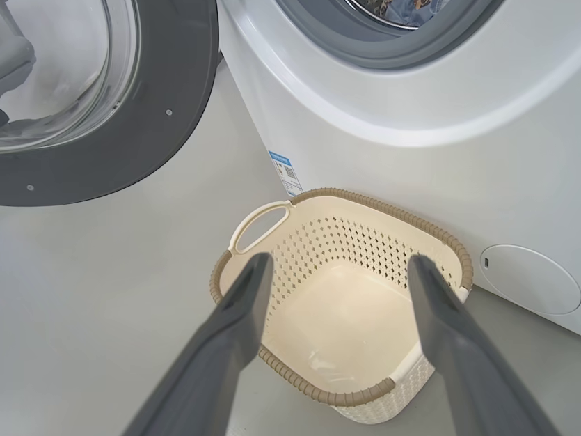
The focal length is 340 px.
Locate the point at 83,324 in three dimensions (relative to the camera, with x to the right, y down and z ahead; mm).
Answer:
(-349, 180, 621)

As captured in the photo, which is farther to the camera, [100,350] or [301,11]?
[100,350]

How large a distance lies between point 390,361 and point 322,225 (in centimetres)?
21.4

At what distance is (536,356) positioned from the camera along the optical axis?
32.9 centimetres

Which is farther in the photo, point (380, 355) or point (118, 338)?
point (118, 338)

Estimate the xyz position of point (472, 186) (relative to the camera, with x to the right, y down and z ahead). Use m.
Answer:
(0.174, -0.030, 0.309)

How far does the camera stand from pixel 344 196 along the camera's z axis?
1.561 ft

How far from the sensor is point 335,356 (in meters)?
0.420

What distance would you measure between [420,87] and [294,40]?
6.58 inches

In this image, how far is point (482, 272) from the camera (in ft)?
1.214

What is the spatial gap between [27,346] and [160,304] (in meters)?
0.252

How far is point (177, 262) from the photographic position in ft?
2.154

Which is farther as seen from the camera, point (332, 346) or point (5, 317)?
point (5, 317)

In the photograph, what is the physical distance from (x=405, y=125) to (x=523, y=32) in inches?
5.83

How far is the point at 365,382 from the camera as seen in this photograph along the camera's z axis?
1.240ft

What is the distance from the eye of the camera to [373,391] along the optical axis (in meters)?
0.265

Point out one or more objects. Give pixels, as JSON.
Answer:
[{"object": "washing machine door", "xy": [164, 97]}]

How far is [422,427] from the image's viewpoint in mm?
329
